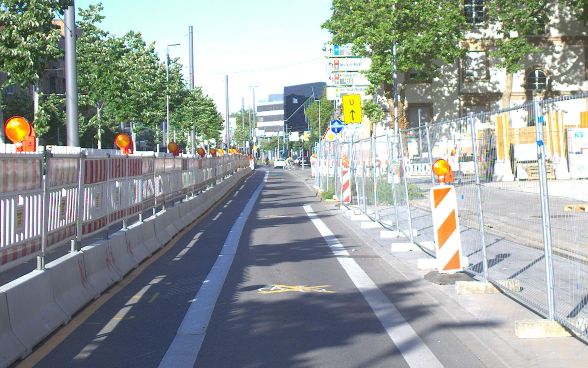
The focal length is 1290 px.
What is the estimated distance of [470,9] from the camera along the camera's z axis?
67.2m

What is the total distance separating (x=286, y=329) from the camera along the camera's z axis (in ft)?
38.2

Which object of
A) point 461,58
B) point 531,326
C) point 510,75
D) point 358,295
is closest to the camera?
point 531,326

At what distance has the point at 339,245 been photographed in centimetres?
2317

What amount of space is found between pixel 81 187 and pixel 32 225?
8.51 feet

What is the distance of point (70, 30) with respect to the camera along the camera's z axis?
2899cm

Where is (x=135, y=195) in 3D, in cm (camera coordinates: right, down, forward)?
(-222, 16, 1813)

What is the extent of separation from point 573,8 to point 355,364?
69.3 metres

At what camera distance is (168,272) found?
1727cm

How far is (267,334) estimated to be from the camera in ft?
37.3

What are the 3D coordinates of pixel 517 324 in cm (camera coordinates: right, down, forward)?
(208, 130, 1203)

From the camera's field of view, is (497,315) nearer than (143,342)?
No

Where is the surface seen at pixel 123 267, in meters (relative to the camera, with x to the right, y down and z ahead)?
(-2.10, 1.02, 15.88)

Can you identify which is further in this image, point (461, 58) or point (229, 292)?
point (461, 58)

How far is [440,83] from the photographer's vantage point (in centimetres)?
7632

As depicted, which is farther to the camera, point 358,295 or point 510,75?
point 510,75

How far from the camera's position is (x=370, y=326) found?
12.0m

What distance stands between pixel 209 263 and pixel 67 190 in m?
6.79

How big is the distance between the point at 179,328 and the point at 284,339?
115cm

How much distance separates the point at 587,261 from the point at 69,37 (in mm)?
13699

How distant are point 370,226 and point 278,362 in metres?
19.4

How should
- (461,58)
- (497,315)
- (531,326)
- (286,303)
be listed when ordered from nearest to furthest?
(531,326) < (497,315) < (286,303) < (461,58)

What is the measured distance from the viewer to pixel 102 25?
124 feet
